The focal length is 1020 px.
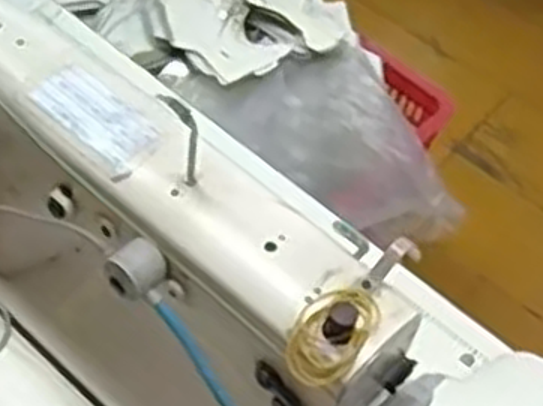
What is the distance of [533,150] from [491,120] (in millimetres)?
92

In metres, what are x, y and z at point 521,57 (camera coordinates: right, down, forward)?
(0.464, -0.271, 1.995)

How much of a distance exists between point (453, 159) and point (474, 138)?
6.7 cm

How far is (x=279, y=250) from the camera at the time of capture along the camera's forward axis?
660mm

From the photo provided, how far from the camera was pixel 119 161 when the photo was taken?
695mm

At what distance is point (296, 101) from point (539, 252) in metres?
0.783

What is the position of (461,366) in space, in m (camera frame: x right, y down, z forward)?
(0.156, 0.136, 0.862)

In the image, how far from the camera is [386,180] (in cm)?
119.9

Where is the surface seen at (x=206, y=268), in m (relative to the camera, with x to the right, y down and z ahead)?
(-0.041, 0.042, 0.646)

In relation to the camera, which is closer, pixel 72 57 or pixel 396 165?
pixel 72 57

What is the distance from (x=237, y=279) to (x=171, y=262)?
0.182 ft

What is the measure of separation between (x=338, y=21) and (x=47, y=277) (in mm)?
570

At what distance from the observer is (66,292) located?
33.83 inches

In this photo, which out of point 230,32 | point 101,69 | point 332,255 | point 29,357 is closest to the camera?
point 332,255

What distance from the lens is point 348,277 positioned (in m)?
0.651

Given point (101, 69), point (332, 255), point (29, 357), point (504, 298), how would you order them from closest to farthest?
point (332, 255) → point (101, 69) → point (29, 357) → point (504, 298)

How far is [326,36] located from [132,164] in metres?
0.592

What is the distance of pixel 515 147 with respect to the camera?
1.903m

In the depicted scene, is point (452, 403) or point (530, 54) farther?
point (530, 54)

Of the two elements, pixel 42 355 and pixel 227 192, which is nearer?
pixel 227 192

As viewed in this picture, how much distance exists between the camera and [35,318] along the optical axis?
0.847 meters

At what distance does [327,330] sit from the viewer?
0.626 meters

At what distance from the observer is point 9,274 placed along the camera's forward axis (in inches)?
34.06
